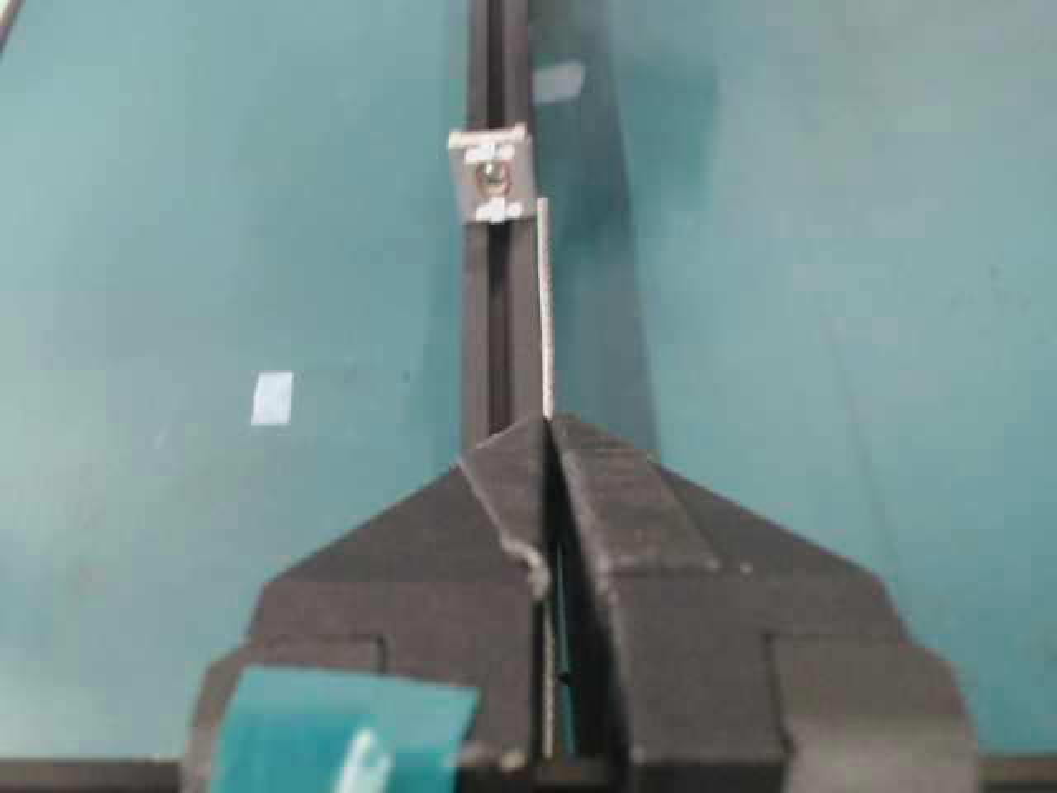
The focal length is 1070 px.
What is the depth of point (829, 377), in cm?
28.9
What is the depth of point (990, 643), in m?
0.241
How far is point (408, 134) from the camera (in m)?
0.363
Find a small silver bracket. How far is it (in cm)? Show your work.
Pixel: (492, 169)
Edge pixels: (453, 179), (533, 171)
Span in pixels = √((533 − 453)² + (179 − 171)²) = 80 px
Real span ≈ 2.0 cm
Distance from the camera = focal length × real span / span in pixels = 1070 × 2.0 / 80 = 26.8 cm
